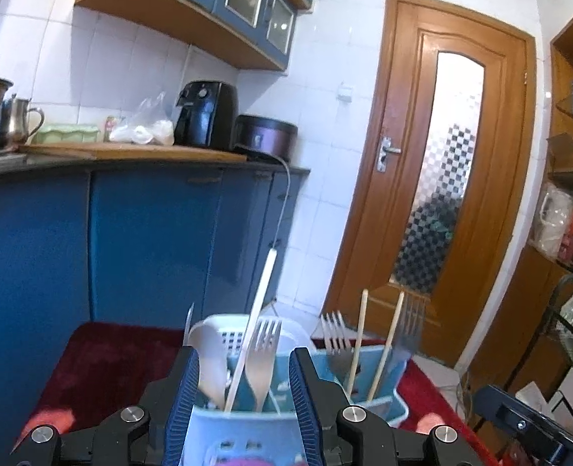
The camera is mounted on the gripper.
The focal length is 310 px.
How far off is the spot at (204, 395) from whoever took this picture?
0.19 m
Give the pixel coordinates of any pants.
I'd need a view that shows the pants, and this one doesn't.
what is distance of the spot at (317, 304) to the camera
1.74 m
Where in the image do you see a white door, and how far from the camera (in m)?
No white door in view, so I can't say.
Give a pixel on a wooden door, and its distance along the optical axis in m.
(444, 173), 1.40 m
